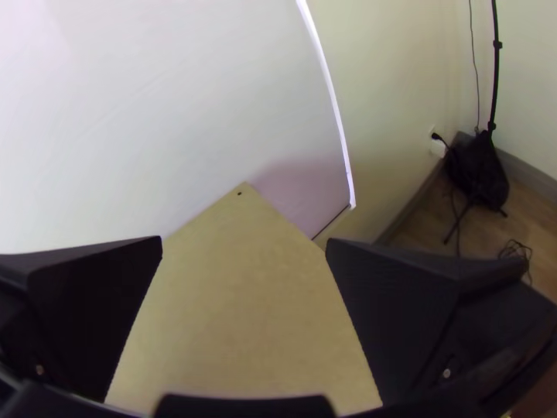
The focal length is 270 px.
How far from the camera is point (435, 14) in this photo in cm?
65.9

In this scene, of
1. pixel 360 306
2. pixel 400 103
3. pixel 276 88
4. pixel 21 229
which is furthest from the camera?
pixel 400 103

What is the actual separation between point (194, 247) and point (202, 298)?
0.288 feet

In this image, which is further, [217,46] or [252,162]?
[252,162]

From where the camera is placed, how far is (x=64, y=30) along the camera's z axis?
199 millimetres

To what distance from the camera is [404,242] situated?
3.851 ft

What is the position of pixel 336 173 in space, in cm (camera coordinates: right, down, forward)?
(15.3, -9.1, 67.8)

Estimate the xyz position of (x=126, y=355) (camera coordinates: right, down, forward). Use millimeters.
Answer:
(-194, 208, 277)

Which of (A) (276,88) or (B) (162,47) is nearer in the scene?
(B) (162,47)

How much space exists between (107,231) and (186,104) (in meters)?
0.250

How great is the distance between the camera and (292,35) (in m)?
0.414

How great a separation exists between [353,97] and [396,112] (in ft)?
0.794

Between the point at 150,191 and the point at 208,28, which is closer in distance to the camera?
the point at 208,28

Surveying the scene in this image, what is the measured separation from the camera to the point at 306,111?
0.517 meters

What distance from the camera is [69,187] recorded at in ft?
1.010

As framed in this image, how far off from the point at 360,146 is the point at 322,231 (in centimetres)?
26.6

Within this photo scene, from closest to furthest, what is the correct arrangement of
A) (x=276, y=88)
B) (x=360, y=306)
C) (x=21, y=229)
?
(x=360, y=306) → (x=21, y=229) → (x=276, y=88)

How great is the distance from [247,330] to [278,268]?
8.2cm

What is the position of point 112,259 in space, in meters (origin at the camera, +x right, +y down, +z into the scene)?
(-0.048, 0.017, 0.067)

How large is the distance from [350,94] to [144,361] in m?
0.651

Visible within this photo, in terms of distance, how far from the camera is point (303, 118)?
0.521 m

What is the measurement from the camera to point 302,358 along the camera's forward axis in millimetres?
233

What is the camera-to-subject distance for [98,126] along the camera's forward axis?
299 millimetres
